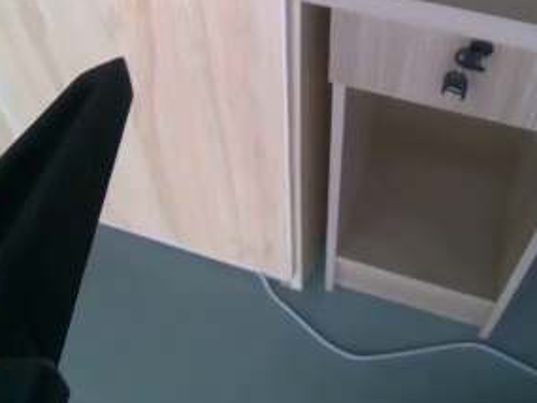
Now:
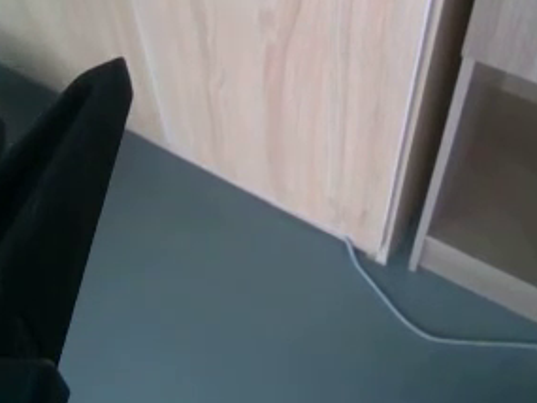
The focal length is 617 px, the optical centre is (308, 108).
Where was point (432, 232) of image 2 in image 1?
[341, 253]
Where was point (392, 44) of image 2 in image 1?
[257, 79]
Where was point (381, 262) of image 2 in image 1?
[297, 288]
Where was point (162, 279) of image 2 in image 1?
[68, 350]
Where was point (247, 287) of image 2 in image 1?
[161, 341]
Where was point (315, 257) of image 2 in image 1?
[229, 295]
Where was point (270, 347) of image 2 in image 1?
[192, 401]
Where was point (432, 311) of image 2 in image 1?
[354, 330]
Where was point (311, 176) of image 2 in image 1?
[207, 217]
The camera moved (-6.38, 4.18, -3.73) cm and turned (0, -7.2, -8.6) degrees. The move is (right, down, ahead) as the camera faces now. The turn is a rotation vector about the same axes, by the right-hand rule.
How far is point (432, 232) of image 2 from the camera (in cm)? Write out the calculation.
In image 1: (341, 253)
Lens distortion: small
Corrected for the turn = (341, 253) rotated by (0, 7.2, 8.6) degrees = (397, 264)
Parallax in x = 397 − 432 = -35 px
Pixels from centre = 397 − 308 = 89 px
Depth = (focal length × move right − pixels from centre × move ahead) / parallax = (617 × (-6.38) − 89 × (-3.73)) / (-35) = (-3936.46 − (-331.97)) / (-35) = -3604.49 / (-35) = 103.0 cm
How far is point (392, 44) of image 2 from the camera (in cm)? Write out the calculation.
In image 1: (257, 79)
Lens distortion: small
Corrected for the turn = (257, 79) rotated by (0, 7.2, 8.6) degrees = (339, 78)
Parallax in x = 339 − 392 = -53 px
Pixels from centre = 339 − 308 = 31 px
Depth = (focal length × move right − pixels from centre × move ahead) / parallax = (617 × (-6.38) − 31 × (-3.73)) / (-53) = (-3936.46 − (-115.63)) / (-53) = -3820.83 / (-53) = 72.1 cm
